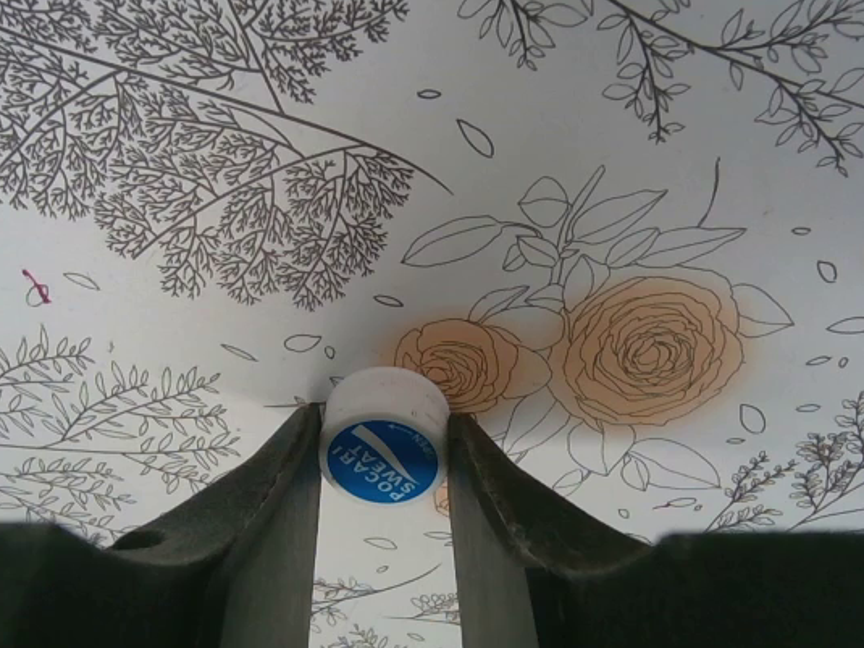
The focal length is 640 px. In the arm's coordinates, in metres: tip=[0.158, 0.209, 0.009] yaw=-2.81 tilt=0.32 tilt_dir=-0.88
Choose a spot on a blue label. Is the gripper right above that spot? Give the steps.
Blue label: at (381, 461)
Spot straight below the gripper: (386, 426)
Offset right in the image ≈ 0.002 m
Offset up in the image ≈ 0.002 m
Image right, in the arm's axes = (cos(yaw), sin(yaw)) = (cos(-2.81), sin(-2.81)) = (-0.946, -0.326)
Image up, in the arm's axes = (-sin(yaw), cos(yaw)) = (0.326, -0.946)
Move = offset right * image right + offset up * image up = 0.002 * (-0.946, -0.326) + 0.002 * (0.326, -0.946) = (-0.001, -0.003) m
New position = tip + move = (0.158, 0.209) + (-0.001, -0.003) = (0.157, 0.206) m
Distance to move = sqrt((-0.001)^2 + (-0.003)^2) = 0.003 m
Lined up (within 0.02 m)? 0.003 < 0.02, so yes
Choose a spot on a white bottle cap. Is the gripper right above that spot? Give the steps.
White bottle cap: at (385, 424)
Spot straight below the gripper: (386, 426)
Offset right in the image ≈ 0.002 m
Offset up in the image ≈ 0.012 m
Image right, in the arm's axes = (cos(yaw), sin(yaw)) = (cos(-2.81), sin(-2.81)) = (-0.946, -0.326)
Image up, in the arm's axes = (-sin(yaw), cos(yaw)) = (0.326, -0.946)
Move = offset right * image right + offset up * image up = 0.002 * (-0.946, -0.326) + 0.012 * (0.326, -0.946) = (0.002, -0.012) m
New position = tip + move = (0.158, 0.209) + (0.002, -0.012) = (0.160, 0.197) m
Distance to move = sqrt(0.002^2 + (-0.012)^2) = 0.012 m
Lined up (within 0.02 m)? 0.012 < 0.02, so yes
